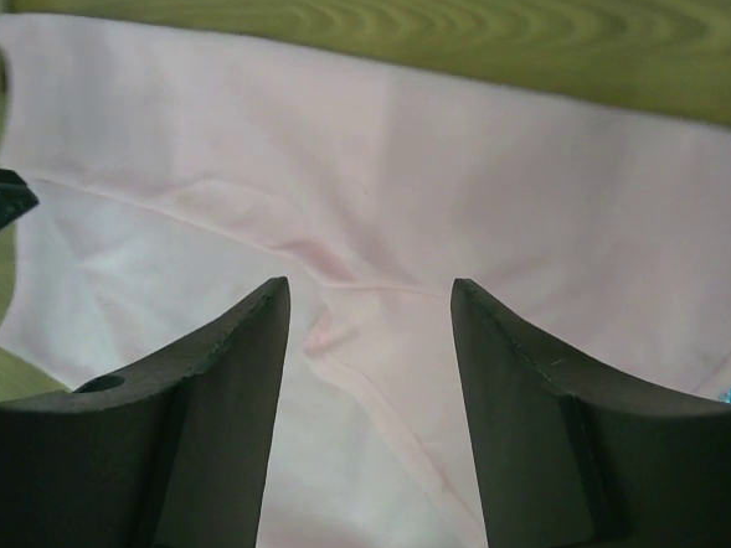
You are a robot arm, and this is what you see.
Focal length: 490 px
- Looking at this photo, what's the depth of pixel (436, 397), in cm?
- approximately 28.5 centimetres
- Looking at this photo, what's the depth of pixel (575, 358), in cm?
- approximately 9.1 centimetres
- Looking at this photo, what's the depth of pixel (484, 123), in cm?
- approximately 27.0 centimetres
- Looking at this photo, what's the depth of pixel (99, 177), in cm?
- approximately 45.9 centimetres
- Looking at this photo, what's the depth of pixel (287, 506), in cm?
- approximately 34.2 centimetres
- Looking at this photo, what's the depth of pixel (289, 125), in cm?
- approximately 34.1 centimetres
